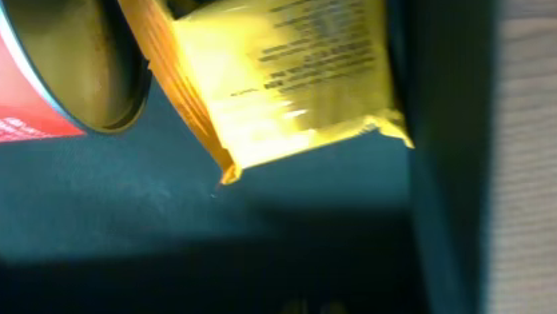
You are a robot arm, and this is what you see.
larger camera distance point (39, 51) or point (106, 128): Point (106, 128).
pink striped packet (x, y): Not visible.
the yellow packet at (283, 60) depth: 11.7 centimetres.
